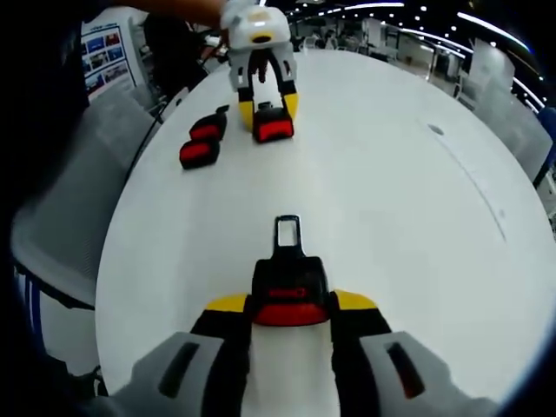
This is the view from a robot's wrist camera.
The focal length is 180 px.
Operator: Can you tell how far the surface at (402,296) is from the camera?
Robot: roughly 11.4 cm
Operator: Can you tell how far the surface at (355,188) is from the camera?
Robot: roughly 17.8 cm
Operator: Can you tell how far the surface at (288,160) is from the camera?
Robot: roughly 21.1 cm
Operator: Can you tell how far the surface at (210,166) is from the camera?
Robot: roughly 22.0 cm
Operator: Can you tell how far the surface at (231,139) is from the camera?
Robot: roughly 25.2 cm
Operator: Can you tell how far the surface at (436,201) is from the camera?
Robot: roughly 15.9 cm
